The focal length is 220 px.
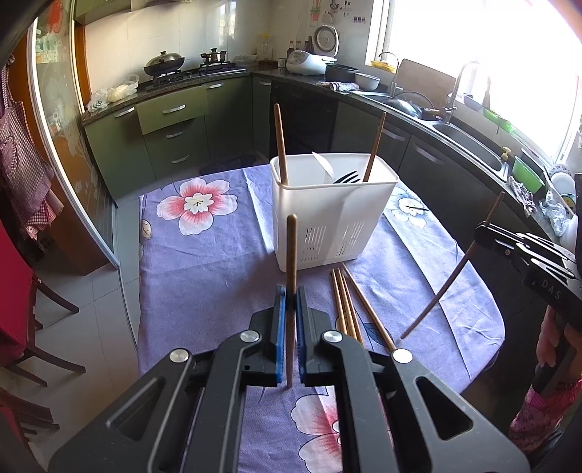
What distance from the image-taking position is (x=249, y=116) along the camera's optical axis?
1587 millimetres

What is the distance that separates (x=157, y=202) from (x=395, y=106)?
43.05 inches

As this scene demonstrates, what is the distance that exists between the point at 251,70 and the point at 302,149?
0.83 m

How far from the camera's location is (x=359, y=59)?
115.2 cm

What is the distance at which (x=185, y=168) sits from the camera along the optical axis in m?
1.60

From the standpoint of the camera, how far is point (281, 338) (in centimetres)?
8.1

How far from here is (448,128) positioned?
32.23 inches

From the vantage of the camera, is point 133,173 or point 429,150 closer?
point 429,150

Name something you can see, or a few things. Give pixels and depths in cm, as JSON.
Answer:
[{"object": "floral purple tablecloth", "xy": [203, 276], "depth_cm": 31.5}]

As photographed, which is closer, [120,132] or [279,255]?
[279,255]

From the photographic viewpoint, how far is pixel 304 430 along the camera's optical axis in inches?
7.35

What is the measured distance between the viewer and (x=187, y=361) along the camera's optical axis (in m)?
0.06

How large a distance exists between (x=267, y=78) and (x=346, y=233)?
4.724ft

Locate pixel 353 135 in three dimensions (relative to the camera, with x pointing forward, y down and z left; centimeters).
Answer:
(93.6, -47.9, -29.9)

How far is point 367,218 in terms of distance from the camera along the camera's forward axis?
27.1cm

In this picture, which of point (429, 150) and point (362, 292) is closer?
point (362, 292)

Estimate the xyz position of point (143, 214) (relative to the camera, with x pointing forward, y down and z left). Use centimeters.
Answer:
(39.1, -4.9, 30.1)

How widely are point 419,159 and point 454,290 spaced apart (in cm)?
59.3
